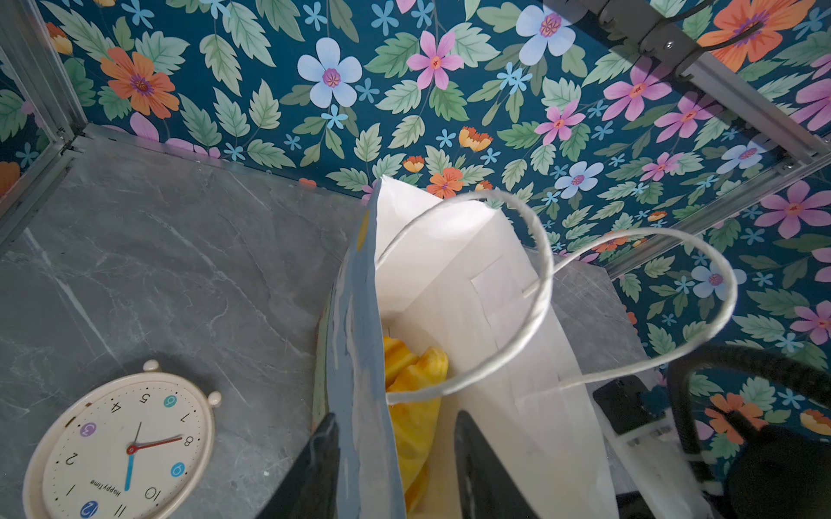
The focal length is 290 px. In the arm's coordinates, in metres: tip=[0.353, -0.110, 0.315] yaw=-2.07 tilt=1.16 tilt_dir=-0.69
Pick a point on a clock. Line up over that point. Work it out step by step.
Clock: at (122, 455)
Going straight down, the gripper lands at: (286, 483)
Error right in the image ≈ -0.146 m
Error up in the image ≈ 0.016 m
Image right, in the arm's axes = (cos(yaw), sin(yaw)) = (cos(-2.07), sin(-2.07)) = (-0.479, -0.878)
Image up, in the arm's axes = (-sin(yaw), cos(yaw)) = (0.878, -0.479)
Move = error right × image right + error up × image up = -0.146 × (-0.479, -0.878) + 0.016 × (0.878, -0.479) = (0.084, 0.121) m
Goal = tip + move = (0.353, -0.110) + (0.084, 0.121) = (0.437, 0.011) m
Length of the move = √(0.084² + 0.121²) = 0.147 m
Lined up before moving (within 0.02 m)? 0.147 ≥ 0.02, so no
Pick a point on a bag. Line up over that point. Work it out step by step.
Bag: at (439, 296)
Going straight down, the gripper lands at: (286, 483)
Error right in the image ≈ 0.107 m
Error up in the image ≈ 0.148 m
Image right, in the arm's axes = (cos(yaw), sin(yaw)) = (cos(-2.07), sin(-2.07)) = (-0.479, -0.878)
Image up, in the arm's axes = (-sin(yaw), cos(yaw)) = (0.878, -0.479)
Move = error right × image right + error up × image up = 0.107 × (-0.479, -0.878) + 0.148 × (0.878, -0.479) = (0.079, -0.165) m
Goal = tip + move = (0.353, -0.110) + (0.079, -0.165) = (0.432, -0.275) m
Length of the move = √(0.079² + (-0.165)²) = 0.183 m
Lined up before moving (within 0.02 m)? 0.183 ≥ 0.02, so no
